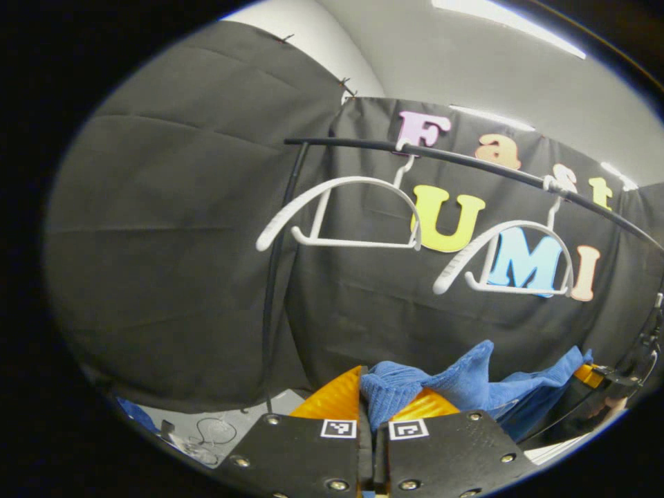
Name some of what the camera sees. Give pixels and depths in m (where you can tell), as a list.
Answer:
- blue garment (462,387)
- dark rail (483,164): 0.258 m
- floor (206,436)

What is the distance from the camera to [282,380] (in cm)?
114.8

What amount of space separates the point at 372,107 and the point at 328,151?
1.411 ft

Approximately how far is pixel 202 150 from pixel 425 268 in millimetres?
1048

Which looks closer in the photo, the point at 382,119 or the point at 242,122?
the point at 242,122

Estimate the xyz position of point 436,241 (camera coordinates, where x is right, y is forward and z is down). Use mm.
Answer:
(469, 919, -43)

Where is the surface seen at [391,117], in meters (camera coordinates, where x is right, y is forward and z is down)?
(0.294, 1.015, -0.850)

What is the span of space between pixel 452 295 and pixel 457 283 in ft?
0.201

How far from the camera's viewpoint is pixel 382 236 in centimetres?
99.7

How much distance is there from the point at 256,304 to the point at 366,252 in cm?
59.6

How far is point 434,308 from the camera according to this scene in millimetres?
833

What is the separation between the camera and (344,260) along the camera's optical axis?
3.354ft

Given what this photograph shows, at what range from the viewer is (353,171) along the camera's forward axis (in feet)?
3.486

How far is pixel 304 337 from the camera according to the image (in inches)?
43.56

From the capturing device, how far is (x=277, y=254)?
49.3 centimetres

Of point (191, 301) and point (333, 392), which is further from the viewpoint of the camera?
point (191, 301)

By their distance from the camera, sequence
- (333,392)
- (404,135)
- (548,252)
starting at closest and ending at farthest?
1. (333,392)
2. (548,252)
3. (404,135)

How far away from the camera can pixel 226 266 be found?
83.9 centimetres
